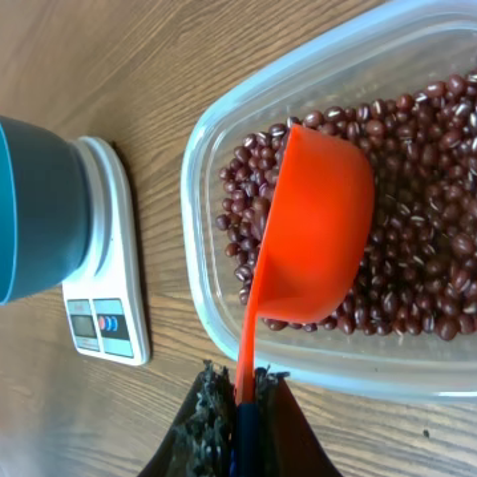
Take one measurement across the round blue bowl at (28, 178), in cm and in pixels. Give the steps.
Physical size ≈ 13.9 cm
Edges: (31, 125), (31, 294)
Apparent size = 294 − 125 = 169 px
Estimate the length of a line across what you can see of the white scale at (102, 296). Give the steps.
Physical size ≈ 21.2 cm
Edges: (83, 137), (110, 358)
Apparent size = √((110 − 83)² + (358 − 137)²) = 223 px
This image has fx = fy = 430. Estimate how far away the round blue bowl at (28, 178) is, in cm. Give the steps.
Distance = focal length × physical size ÷ apparent size = 430 × 13.9 ÷ 169 = 35.4 cm
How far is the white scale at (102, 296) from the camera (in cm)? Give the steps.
Distance = focal length × physical size ÷ apparent size = 430 × 21.2 ÷ 223 = 40.9 cm
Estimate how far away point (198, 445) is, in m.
0.06
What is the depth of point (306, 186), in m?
0.12
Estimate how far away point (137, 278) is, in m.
0.38
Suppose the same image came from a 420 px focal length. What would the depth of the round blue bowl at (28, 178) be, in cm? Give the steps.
Distance = focal length × physical size ÷ apparent size = 420 × 13.9 ÷ 169 = 34.5 cm
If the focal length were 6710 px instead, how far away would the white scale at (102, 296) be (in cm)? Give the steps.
Distance = focal length × physical size ÷ apparent size = 6710 × 21.2 ÷ 223 = 637.9 cm
